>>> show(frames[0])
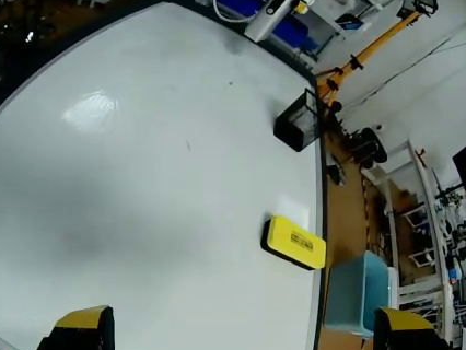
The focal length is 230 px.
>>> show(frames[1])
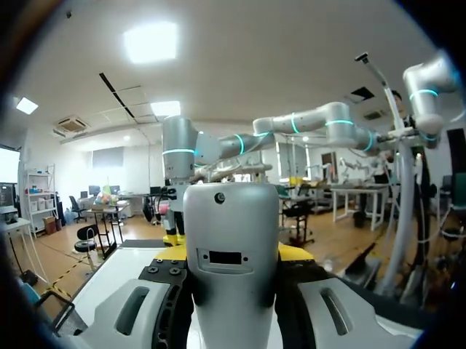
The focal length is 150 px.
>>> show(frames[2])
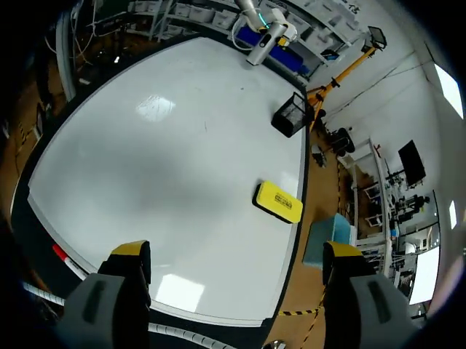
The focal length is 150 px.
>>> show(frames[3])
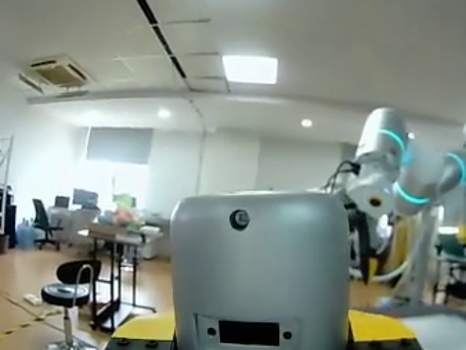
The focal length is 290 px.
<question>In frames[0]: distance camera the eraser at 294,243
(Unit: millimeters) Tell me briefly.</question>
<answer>About 308mm.</answer>
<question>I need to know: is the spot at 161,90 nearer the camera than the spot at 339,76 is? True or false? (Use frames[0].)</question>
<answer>true</answer>
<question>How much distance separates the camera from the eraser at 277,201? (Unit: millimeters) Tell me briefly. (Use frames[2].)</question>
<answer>Depth: 282mm.</answer>
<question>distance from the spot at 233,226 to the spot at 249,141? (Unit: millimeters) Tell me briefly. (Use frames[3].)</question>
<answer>Around 5034mm.</answer>
